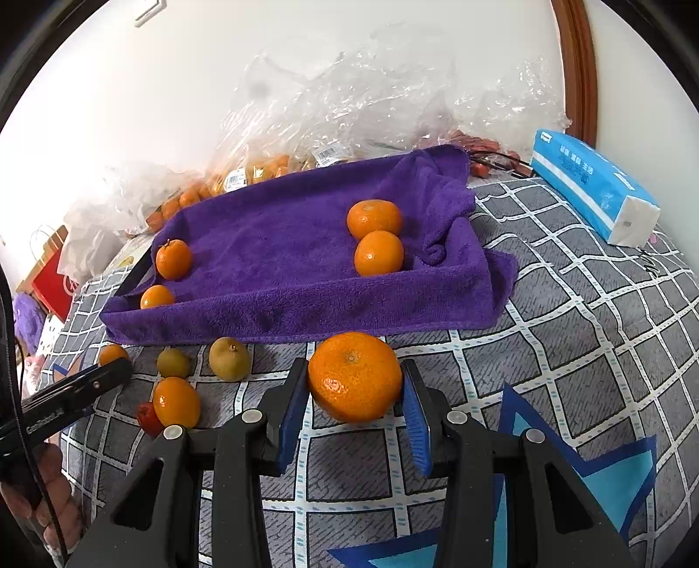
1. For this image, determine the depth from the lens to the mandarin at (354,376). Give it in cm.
9.8 centimetres
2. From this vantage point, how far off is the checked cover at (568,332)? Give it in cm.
11.6 centimetres
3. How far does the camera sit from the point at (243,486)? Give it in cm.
4.8 centimetres
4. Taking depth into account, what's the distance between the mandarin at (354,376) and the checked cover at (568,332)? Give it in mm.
122 millimetres
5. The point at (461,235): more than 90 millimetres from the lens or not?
Yes
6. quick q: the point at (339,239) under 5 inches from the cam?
No
